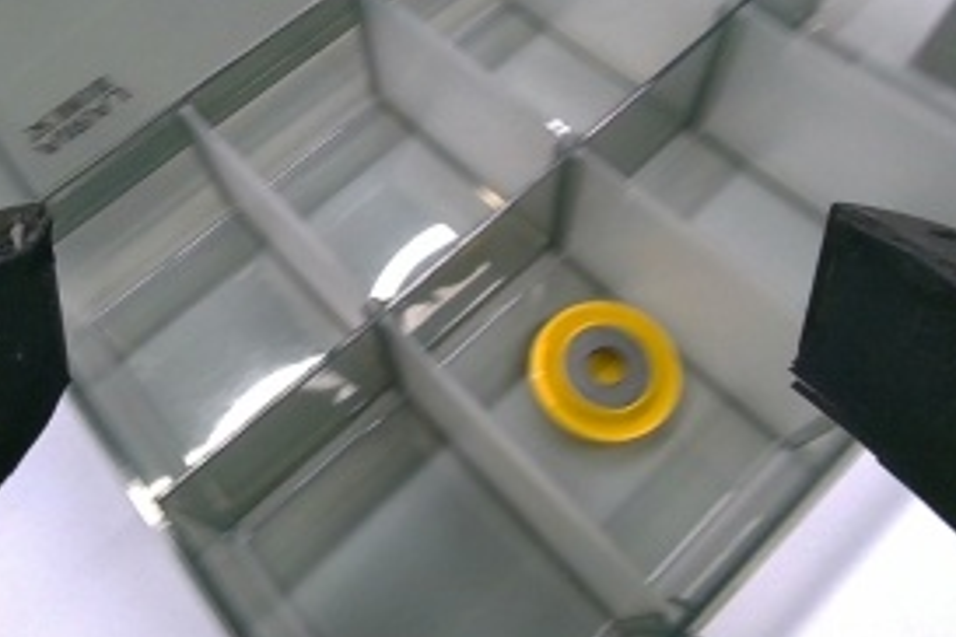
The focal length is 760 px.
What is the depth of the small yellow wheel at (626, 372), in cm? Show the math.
Real span ≈ 3.0 cm
Edges: (530, 372), (681, 372)
Span in the image = 681 − 530 = 151 px
Depth = focal length × real span / span in the image = 760 × 3.0 / 151 = 15.1 cm
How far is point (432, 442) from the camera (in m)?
0.159
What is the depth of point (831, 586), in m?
0.139
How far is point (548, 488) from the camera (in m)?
0.124
